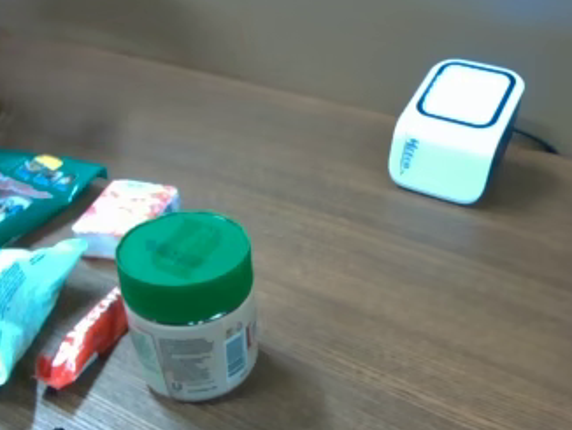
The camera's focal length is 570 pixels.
Q1. Which direction of camera yaw, left or right, would take the green cap seen at (183, 255) farther from the middle of the image?
A1. Right

Q2. The green cap seen at (183, 255) would fall on which page of a book spread, right or left, if the image is printed as-is?
A2. Left

